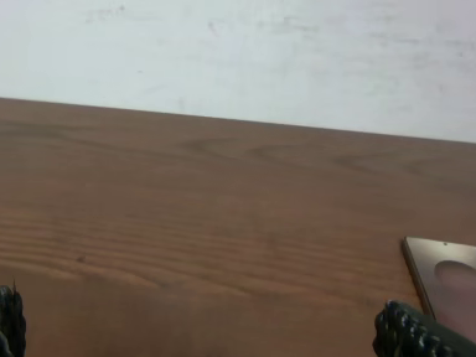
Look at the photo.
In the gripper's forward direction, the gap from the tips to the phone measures 0.19 metres.
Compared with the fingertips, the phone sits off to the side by 0.21 metres right.
